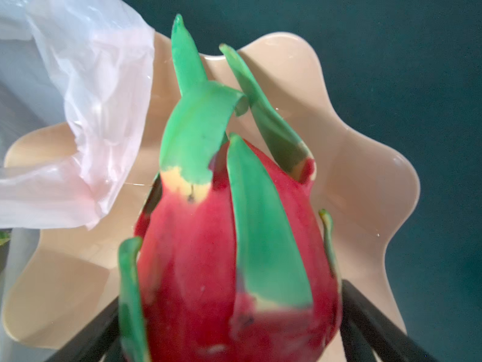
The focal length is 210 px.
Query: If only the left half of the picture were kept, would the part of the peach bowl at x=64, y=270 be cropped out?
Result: no
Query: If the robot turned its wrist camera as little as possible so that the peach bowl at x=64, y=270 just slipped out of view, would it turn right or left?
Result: right
